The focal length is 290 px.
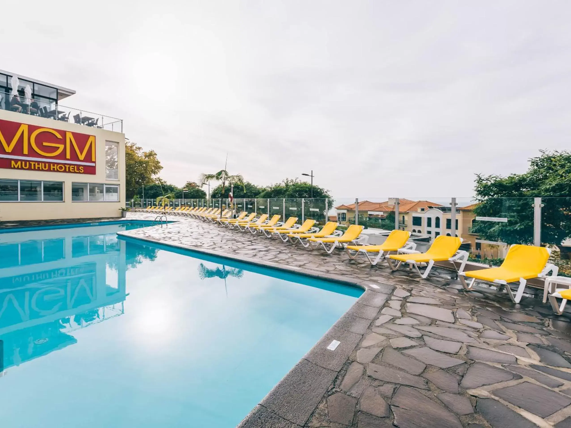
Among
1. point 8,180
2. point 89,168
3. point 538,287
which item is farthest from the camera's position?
point 89,168

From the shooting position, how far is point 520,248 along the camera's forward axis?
453cm

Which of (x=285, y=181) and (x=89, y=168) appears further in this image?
(x=285, y=181)

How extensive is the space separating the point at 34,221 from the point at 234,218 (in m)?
10.1

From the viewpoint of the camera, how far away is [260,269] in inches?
261

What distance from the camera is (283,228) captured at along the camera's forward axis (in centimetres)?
1101

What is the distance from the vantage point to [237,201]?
1719 cm

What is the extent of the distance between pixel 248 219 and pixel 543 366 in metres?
12.4

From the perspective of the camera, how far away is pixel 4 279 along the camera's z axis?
19.1ft

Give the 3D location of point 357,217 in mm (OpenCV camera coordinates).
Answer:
(2149, 112, 8738)

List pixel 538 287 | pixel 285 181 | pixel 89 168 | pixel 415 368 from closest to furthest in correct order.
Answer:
1. pixel 415 368
2. pixel 538 287
3. pixel 89 168
4. pixel 285 181

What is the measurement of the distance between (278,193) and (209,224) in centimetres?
1436

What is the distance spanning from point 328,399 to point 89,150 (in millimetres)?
20357

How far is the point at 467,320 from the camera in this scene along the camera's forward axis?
341 cm

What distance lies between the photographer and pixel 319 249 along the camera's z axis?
865 centimetres

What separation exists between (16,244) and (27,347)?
872cm

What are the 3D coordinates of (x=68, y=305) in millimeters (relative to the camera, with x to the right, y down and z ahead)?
(-3490, 1476, 4590)

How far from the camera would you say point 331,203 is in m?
10.1

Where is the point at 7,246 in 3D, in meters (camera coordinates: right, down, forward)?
(-8.96, 1.06, 9.18)

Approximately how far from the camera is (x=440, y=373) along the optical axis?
2.33 m

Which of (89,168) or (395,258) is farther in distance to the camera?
(89,168)

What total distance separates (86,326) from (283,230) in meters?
7.09
